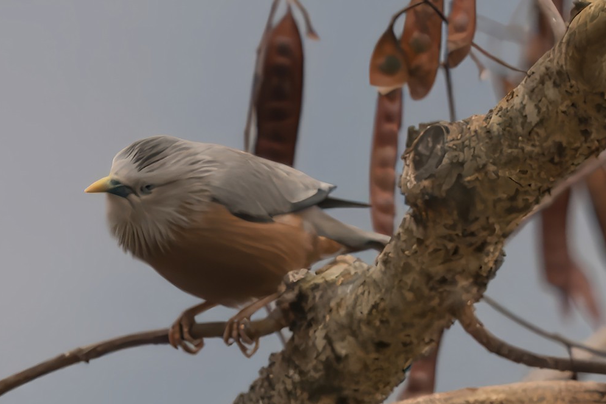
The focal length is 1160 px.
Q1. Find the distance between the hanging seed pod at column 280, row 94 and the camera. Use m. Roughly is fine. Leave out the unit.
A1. 0.70

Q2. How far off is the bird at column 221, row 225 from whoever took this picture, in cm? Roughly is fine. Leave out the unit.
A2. 60

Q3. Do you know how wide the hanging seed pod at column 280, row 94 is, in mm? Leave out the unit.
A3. 26

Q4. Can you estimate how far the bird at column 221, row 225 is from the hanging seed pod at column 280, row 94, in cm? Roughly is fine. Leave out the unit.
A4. 13

